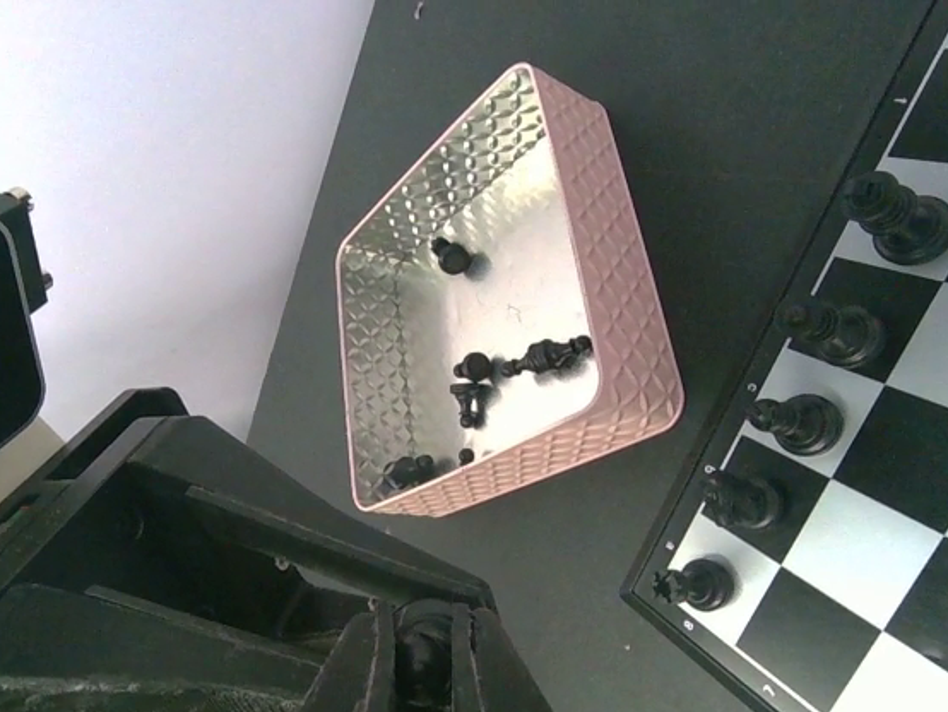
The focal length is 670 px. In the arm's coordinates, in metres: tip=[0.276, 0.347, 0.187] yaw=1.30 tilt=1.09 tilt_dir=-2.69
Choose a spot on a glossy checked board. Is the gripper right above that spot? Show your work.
Glossy checked board: pixel (832, 637)
Going straight down, the gripper lands at: (873, 620)
Error right in the picture ≈ -0.011 m
Error up in the picture ≈ -0.005 m
Picture right, in the arm's axes = (cos(yaw), sin(yaw)) = (cos(1.30), sin(1.30)) = (0.267, 0.964)
Picture up, in the arm's axes = (-sin(yaw), cos(yaw)) = (-0.964, 0.267)
Move = error right × picture right + error up × picture up = -0.011 × (0.267, 0.964) + (-0.005) × (-0.964, 0.267) = (0.002, -0.012) m
New position = tip + move = (0.276, 0.347) + (0.002, -0.012) = (0.278, 0.335) m
Length of the move = √(0.002² + (-0.012)²) = 0.012 m
Lined up (within 0.02 m)? 0.012 < 0.02, so yes
